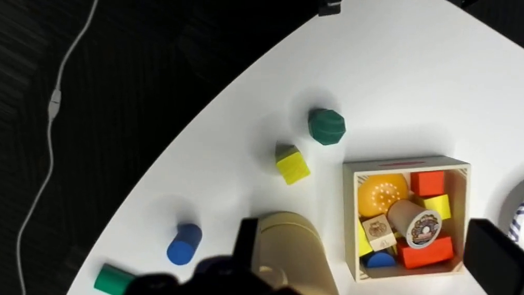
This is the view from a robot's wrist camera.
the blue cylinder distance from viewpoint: 42 cm.
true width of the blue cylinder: 3 cm.
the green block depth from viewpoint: 42 cm.
